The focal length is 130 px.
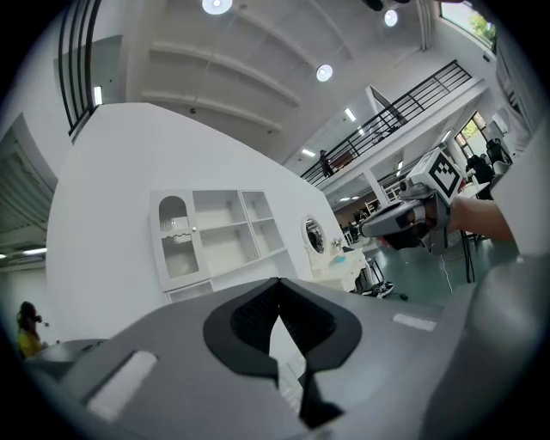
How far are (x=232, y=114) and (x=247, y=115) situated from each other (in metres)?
0.487

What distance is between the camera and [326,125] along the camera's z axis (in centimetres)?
417.9

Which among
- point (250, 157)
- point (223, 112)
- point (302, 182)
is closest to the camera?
point (250, 157)

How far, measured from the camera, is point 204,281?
2.222ft

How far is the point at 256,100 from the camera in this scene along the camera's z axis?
3.346 metres

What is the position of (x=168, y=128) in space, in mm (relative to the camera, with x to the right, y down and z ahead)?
(-1270, -1064, 1084)

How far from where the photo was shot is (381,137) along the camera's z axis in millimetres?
2787

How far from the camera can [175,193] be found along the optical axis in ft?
2.465

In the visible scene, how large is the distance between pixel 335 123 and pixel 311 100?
135.9 centimetres

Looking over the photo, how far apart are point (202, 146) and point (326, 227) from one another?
222.2 centimetres

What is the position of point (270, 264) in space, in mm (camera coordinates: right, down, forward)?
(-62, 466, 1266)

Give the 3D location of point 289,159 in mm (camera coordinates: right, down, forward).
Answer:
(563, -2593, 5397)

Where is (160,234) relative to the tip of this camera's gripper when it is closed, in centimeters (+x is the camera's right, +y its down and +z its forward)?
(-69.5, 4.1, 50.5)

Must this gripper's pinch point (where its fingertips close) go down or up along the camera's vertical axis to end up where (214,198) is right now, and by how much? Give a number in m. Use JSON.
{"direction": "up", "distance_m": 0.229}

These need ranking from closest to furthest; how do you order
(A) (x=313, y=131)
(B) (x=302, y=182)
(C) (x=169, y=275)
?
(C) (x=169, y=275) → (B) (x=302, y=182) → (A) (x=313, y=131)

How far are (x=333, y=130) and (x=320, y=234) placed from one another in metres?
4.881

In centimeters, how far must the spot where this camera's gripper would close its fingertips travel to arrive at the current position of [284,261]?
114.9

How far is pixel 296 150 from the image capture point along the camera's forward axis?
16.555ft

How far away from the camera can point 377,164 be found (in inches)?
114.61

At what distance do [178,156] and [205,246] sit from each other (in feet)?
3.142

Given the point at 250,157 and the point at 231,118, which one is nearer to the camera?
the point at 250,157

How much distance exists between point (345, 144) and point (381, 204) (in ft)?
7.816

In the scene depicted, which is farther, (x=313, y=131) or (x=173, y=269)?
(x=313, y=131)

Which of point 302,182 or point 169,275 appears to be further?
point 302,182

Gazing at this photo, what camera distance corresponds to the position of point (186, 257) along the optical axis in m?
0.672

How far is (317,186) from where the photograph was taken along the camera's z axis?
4242 mm

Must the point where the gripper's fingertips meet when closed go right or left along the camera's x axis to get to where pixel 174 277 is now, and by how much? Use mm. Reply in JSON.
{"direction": "left", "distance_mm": 587}
